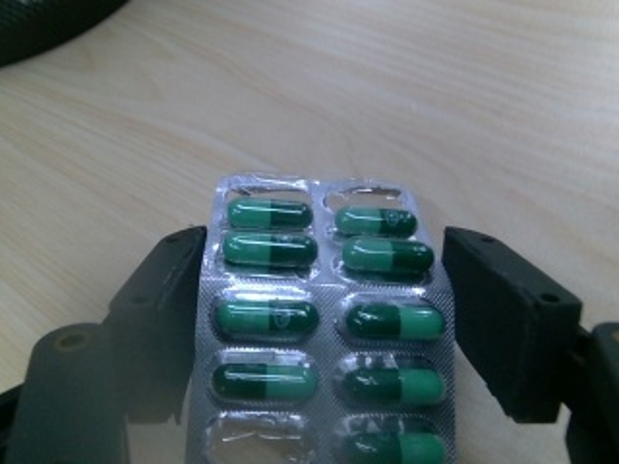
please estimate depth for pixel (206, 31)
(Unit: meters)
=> 0.196 m
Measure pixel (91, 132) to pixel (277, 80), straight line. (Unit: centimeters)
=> 8.0 cm
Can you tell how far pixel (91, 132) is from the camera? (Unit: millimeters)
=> 169 mm
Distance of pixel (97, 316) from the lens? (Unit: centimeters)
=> 13.0 cm
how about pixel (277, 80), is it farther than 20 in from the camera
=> no
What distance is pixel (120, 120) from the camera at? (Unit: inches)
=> 6.7 in
